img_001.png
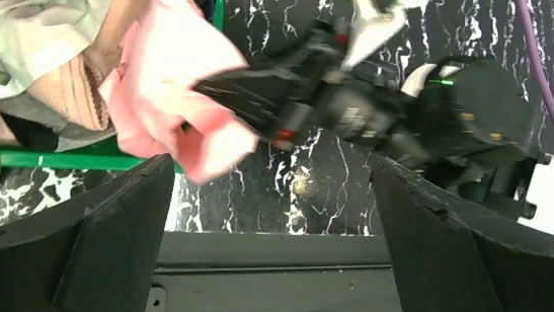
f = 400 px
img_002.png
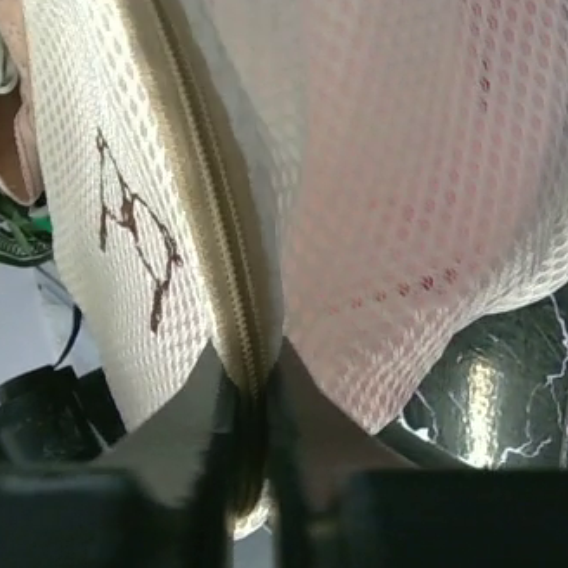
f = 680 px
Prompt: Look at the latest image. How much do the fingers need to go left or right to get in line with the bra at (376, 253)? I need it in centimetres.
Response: Right 2.8 centimetres

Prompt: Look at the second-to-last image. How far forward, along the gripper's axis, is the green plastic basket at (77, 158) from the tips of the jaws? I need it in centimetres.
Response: Around 9.7 centimetres

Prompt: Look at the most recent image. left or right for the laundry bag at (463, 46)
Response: Right

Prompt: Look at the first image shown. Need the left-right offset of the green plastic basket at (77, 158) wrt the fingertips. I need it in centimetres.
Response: Left 16.3 centimetres

